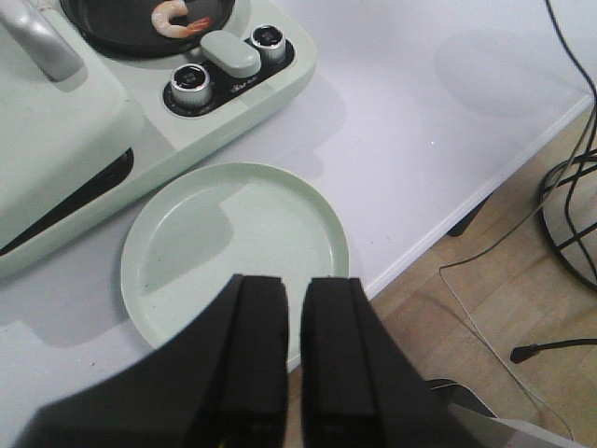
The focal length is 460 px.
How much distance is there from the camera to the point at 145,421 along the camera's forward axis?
0.199ft

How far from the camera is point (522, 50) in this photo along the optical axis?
543 millimetres

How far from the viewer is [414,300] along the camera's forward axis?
121.4 cm

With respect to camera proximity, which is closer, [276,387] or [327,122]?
[276,387]

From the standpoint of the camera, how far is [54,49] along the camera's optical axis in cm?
29.4

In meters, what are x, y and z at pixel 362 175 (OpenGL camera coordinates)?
(0.061, 0.027, -0.444)

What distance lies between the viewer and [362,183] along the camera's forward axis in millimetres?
439

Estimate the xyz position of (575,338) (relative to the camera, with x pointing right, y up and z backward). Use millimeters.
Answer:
(714, -350, -1195)

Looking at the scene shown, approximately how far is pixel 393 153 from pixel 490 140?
105 mm

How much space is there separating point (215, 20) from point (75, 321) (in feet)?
0.960

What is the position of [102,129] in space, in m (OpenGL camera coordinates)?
(-0.129, 0.048, -0.301)

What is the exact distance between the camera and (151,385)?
6.8cm

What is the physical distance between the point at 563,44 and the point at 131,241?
0.535m

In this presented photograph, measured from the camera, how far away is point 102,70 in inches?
12.31

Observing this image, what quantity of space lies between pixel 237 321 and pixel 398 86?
0.453 m

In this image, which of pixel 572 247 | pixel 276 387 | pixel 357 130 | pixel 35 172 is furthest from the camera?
pixel 572 247

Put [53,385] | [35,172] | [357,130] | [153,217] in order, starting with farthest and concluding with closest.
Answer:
[357,130] → [153,217] → [53,385] → [35,172]

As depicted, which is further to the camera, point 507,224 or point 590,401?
point 507,224

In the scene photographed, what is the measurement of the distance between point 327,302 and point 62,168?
10.15 inches

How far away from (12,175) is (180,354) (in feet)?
0.887

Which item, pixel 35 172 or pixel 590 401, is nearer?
pixel 35 172

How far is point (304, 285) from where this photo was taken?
38.0 centimetres

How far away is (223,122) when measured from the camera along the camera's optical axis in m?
0.389
